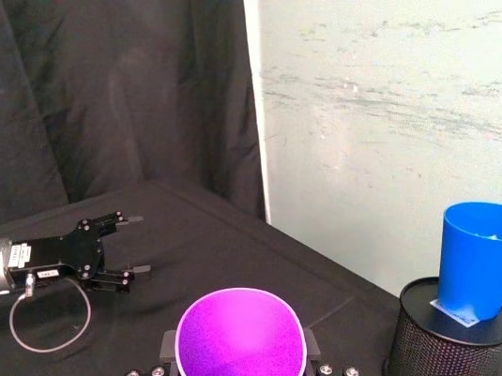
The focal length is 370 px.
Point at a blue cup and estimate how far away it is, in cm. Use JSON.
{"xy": [476, 269], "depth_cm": 27.0}
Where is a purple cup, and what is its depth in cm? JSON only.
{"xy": [240, 344], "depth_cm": 16.8}
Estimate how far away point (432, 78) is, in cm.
59.1
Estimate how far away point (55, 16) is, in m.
0.678
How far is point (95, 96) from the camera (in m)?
0.767
